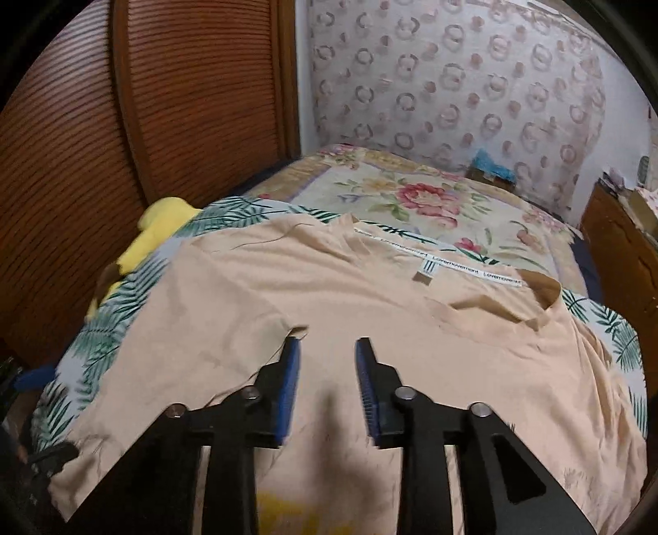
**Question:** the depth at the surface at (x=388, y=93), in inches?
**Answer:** I'd estimate 56.2in.

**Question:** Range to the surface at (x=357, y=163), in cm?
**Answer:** About 109.0cm from the camera.

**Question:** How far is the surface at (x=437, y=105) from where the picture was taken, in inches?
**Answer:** Depth: 52.5in.

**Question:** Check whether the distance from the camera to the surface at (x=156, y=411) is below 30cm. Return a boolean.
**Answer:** true

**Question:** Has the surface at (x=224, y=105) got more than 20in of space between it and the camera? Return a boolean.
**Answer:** true

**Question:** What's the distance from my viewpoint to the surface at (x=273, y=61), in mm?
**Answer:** 805mm.

